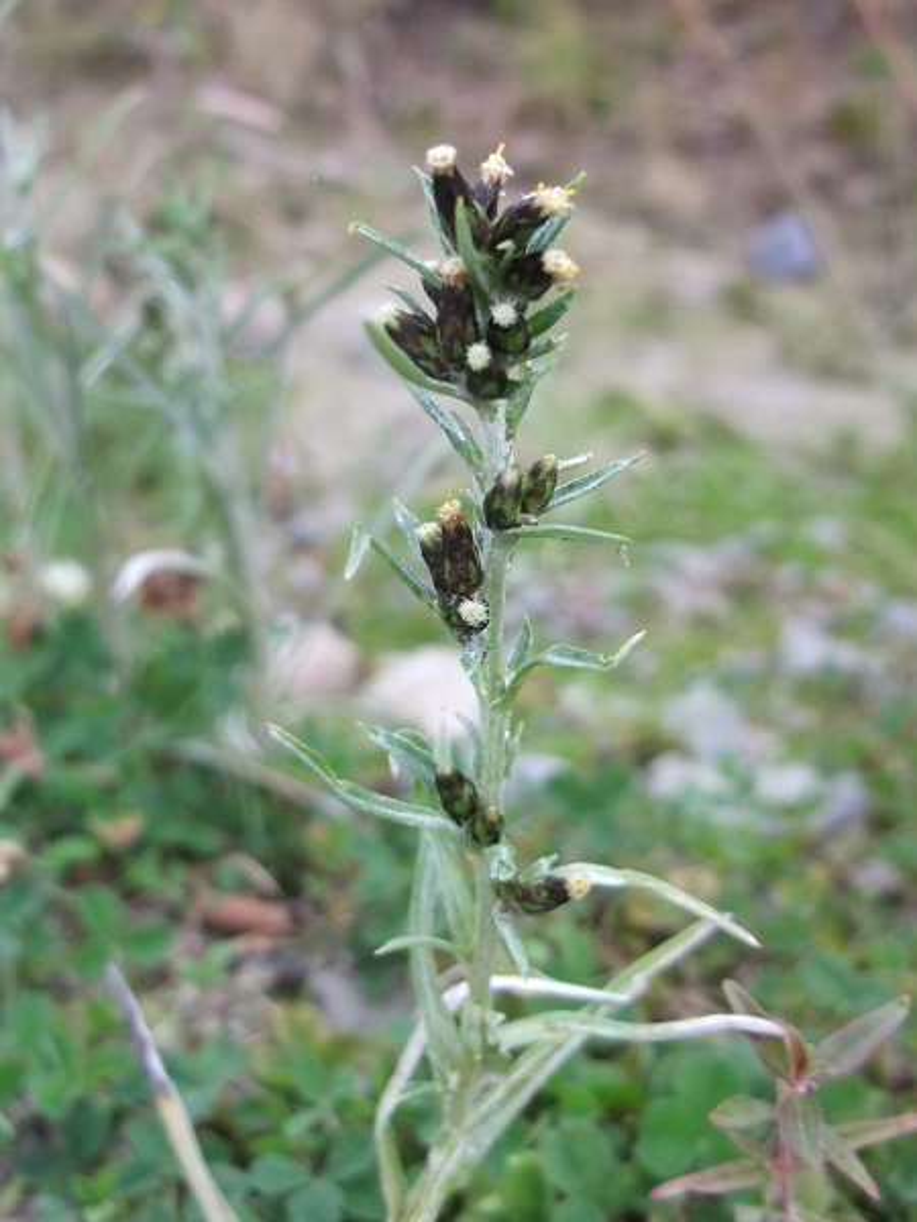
- straight-line distance the dark flower head at pixel <449, 186> to the leaf at pixel <616, 1027> (inches): 2.2
- farther-by the surface at <363, 974> vs the flower bud at pixel <455, 314> (inches): 2.8
- front-most of the surface at <235, 1017>, the dark flower head at pixel <449, 186>: dark flower head at pixel <449, 186>
- the leaf at pixel <616, 1027> camera depth (inches): 5.5
- depth at the surface at <384, 921> (inches): 8.1
- measured depth of the surface at <443, 163> (inches): 5.2
- the surface at <384, 921> to the flower bud at pixel <455, 314> straight line (inches): 3.5
